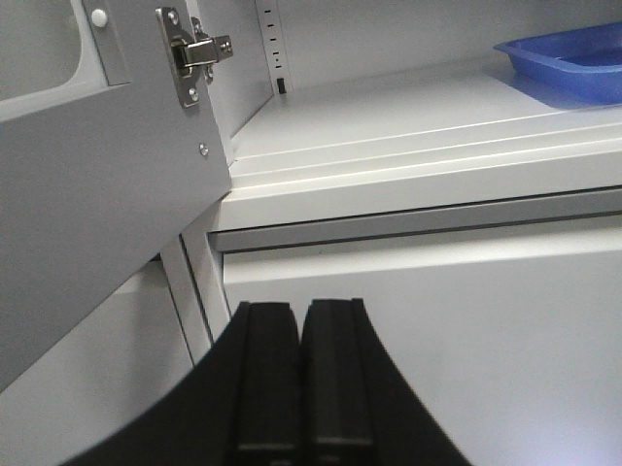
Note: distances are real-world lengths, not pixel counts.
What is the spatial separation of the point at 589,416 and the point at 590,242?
148 mm

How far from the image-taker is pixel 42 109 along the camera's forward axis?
0.199m

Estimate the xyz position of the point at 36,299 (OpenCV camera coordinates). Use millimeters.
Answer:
(-104, 35, 192)

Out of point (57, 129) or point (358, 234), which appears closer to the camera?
point (57, 129)

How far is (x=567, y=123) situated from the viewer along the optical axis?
34.2 cm

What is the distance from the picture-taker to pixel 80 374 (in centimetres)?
43.2

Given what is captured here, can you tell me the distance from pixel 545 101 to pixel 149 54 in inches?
12.83

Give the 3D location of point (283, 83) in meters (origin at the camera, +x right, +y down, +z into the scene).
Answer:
(-0.025, -0.201, 0.746)

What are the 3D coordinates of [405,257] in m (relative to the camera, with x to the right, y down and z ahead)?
(0.078, 0.034, 0.354)

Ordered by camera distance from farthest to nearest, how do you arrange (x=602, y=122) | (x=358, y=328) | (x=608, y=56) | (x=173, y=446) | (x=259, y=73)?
(x=259, y=73), (x=608, y=56), (x=602, y=122), (x=358, y=328), (x=173, y=446)

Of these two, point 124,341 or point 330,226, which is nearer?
point 330,226

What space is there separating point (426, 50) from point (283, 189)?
471 millimetres

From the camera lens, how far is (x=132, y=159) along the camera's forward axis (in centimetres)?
25.3

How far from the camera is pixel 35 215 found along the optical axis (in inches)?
7.61

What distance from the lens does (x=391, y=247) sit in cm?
35.9

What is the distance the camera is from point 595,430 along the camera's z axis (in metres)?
0.379

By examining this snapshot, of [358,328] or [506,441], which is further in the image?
[506,441]

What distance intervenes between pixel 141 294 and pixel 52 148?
21.2cm

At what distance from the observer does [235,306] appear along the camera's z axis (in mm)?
382

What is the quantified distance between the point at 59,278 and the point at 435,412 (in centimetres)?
31.2

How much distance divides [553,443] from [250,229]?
11.74 inches

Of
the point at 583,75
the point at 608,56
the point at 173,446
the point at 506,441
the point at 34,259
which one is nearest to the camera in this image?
the point at 173,446

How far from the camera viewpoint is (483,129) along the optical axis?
37.3cm
